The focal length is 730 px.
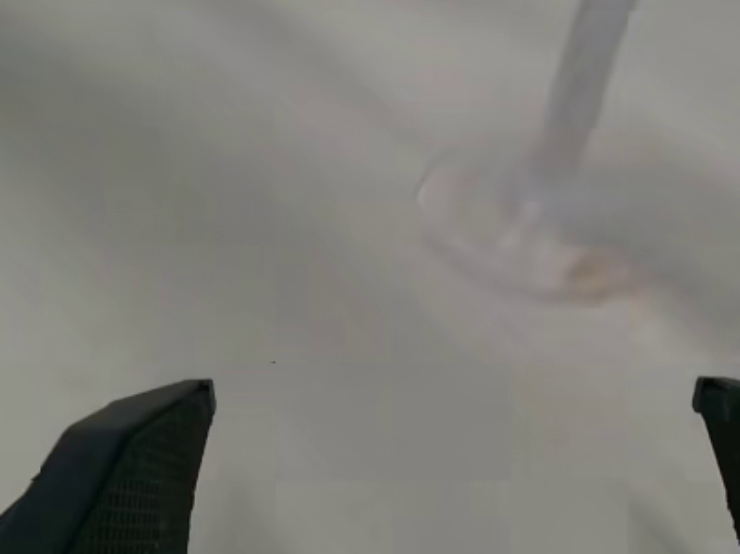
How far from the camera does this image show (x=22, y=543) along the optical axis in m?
0.06

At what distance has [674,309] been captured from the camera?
0.19m

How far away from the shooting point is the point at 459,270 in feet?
0.62

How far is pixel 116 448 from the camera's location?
0.07 metres

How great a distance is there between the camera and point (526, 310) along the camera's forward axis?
182mm

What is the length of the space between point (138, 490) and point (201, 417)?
0.03 meters

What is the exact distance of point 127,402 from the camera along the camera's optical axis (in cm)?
8.8

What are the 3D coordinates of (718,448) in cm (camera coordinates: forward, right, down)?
(9.5, 4.8, 2.3)

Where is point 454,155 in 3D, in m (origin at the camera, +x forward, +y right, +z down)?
(0.225, 0.026, -0.037)

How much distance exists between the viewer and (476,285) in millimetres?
187

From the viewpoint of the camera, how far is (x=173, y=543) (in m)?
0.08
